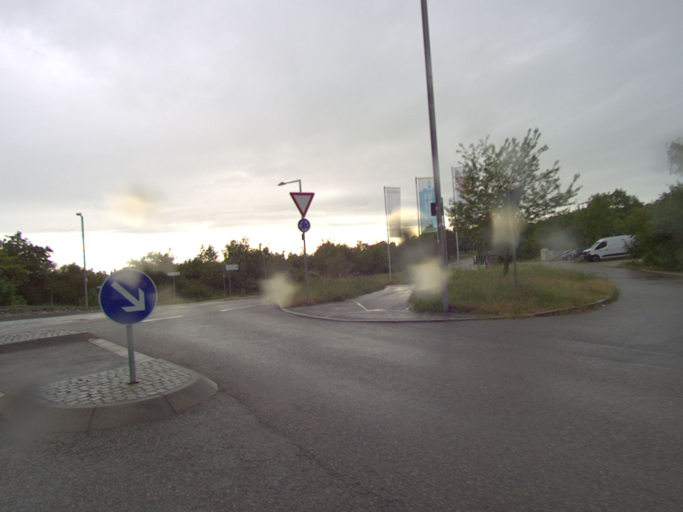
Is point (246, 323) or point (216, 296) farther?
point (216, 296)

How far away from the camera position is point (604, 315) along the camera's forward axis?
10.1m

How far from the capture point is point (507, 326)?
8862mm

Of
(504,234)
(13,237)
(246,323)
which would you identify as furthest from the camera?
(13,237)

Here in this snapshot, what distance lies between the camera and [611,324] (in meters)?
8.90

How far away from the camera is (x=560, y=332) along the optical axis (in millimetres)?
8144

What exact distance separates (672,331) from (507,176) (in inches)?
653

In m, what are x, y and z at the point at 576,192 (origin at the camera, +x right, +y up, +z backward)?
(11.11, 2.92, -22.88)

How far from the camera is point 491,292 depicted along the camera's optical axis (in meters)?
11.4

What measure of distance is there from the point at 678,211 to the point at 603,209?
23.5m

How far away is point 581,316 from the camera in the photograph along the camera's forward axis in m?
10.3

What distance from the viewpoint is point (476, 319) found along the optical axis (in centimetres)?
971

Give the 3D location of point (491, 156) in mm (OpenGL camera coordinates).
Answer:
(7612, 4939, -24389)

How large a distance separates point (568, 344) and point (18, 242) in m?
56.3

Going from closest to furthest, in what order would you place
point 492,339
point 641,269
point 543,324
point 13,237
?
point 492,339, point 543,324, point 641,269, point 13,237

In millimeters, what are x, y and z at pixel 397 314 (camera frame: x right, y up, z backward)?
(1263, -1290, -10779)

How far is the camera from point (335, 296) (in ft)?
49.6

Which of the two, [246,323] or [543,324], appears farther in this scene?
[246,323]

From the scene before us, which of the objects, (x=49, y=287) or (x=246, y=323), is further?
(x=49, y=287)

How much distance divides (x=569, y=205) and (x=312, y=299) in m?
13.7

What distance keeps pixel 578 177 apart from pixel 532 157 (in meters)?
2.43

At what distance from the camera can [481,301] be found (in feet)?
35.1

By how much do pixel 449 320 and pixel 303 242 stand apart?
25306 mm
